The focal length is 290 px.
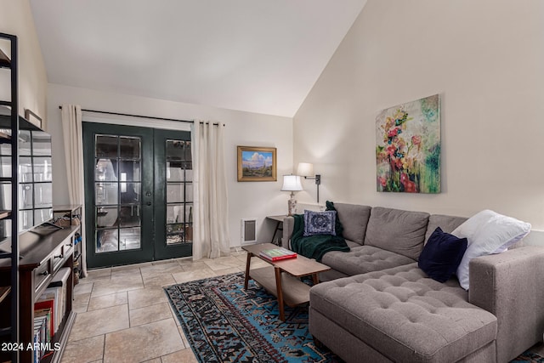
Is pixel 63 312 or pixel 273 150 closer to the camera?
pixel 63 312

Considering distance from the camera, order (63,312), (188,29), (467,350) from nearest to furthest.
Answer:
(467,350) < (63,312) < (188,29)

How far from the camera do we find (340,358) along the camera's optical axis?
1.87m

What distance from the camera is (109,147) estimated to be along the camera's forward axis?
12.6 ft

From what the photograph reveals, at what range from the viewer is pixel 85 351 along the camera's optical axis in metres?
2.03

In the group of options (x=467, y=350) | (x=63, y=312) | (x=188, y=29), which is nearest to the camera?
(x=467, y=350)

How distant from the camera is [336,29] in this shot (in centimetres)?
385

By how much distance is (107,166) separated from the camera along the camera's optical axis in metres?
3.83

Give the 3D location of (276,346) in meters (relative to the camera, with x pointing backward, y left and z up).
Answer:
(-2.06, -0.03, -1.19)

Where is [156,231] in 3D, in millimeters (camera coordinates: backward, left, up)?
(-4145, 1668, -726)

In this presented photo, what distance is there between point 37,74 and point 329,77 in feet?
11.8

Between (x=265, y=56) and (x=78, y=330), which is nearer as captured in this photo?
(x=78, y=330)

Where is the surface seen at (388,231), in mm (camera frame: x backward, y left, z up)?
(-3111, -1262, -545)

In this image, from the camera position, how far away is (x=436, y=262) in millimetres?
2148

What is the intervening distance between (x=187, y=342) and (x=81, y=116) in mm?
3033

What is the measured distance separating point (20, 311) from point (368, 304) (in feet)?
6.14

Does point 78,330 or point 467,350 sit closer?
point 467,350

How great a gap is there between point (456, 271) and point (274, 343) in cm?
145

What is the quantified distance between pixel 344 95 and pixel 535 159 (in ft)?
7.68

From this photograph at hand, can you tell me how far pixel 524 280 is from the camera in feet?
5.98

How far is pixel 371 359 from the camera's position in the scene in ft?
5.10

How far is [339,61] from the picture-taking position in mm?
4117

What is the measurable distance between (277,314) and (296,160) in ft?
10.2
